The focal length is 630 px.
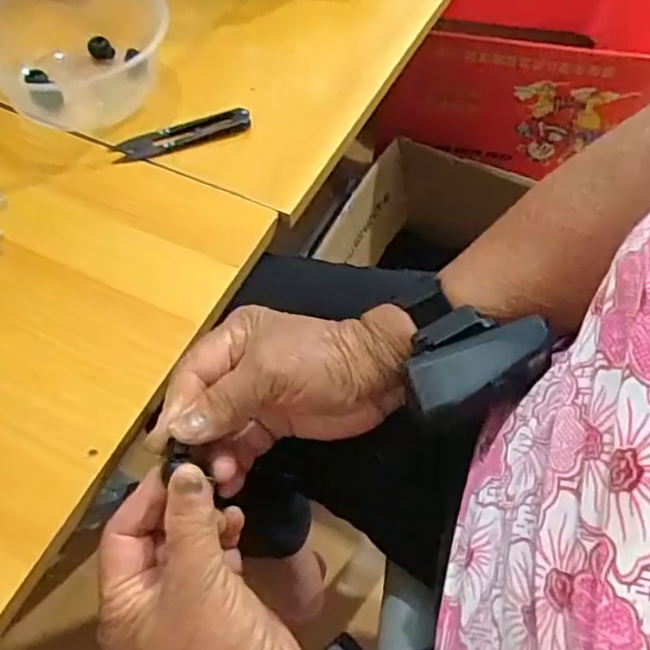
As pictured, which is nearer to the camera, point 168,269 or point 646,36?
point 168,269

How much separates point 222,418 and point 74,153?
0.262 m

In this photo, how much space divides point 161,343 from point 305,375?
0.358ft

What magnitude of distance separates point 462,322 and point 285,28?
0.398 meters

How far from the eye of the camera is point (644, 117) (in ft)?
0.968

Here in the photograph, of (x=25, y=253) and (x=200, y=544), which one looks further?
(x=25, y=253)

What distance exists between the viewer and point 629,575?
0.556 ft

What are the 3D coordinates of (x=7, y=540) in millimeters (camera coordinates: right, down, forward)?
(-159, 108, 317)

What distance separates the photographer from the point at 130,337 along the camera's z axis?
0.375 meters

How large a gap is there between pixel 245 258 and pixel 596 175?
0.213 m

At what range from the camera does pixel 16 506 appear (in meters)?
0.325

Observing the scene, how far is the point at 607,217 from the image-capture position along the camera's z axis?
0.294 metres

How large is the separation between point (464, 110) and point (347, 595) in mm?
655

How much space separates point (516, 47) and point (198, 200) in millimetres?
532

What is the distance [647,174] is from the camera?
29.0 centimetres

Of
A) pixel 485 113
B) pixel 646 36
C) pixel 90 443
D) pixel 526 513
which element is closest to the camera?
pixel 526 513

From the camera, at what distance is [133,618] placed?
11.10 inches

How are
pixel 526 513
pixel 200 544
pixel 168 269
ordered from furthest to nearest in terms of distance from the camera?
pixel 168 269 > pixel 200 544 > pixel 526 513

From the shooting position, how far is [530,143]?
0.895 metres

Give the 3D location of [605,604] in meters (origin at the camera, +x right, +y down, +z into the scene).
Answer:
(0.075, 0.075, 0.170)

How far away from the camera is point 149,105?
48.8cm

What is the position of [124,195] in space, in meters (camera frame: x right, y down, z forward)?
(-0.139, -0.090, 0.438)

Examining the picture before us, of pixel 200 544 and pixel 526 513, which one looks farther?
pixel 200 544
